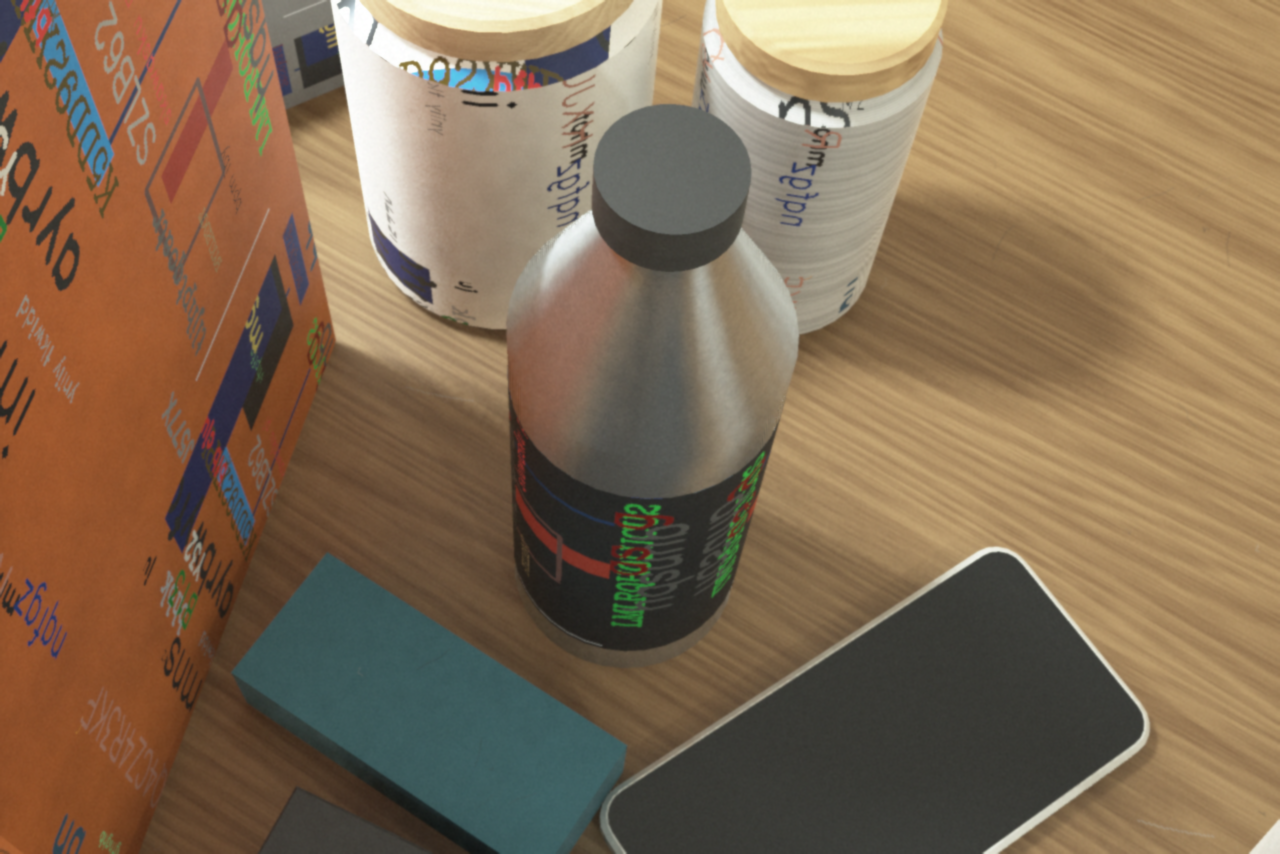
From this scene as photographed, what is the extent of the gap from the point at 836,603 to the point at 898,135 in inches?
5.44

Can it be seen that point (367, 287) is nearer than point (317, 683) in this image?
No

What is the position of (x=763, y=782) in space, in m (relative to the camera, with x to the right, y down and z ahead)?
(0.034, 0.097, 0.455)

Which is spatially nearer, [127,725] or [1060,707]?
[127,725]

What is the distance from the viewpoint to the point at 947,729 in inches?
18.28

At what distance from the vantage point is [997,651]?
0.476 m

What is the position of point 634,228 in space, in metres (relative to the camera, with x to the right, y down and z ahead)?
(-0.001, -0.037, 0.308)

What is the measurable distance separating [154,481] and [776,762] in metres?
0.185

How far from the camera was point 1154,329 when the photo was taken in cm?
53.7

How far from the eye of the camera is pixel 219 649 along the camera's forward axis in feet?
1.548

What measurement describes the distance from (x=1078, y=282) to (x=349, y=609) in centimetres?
26.0

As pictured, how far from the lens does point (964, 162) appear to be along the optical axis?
0.563 meters

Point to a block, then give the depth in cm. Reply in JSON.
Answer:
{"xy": [428, 718], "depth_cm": 43.9}

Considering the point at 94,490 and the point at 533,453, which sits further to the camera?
the point at 533,453

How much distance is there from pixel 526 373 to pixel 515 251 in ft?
0.419

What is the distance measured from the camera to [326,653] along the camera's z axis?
44.5cm

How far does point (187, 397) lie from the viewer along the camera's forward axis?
39.5cm

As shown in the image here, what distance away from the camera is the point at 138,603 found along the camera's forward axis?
396 millimetres
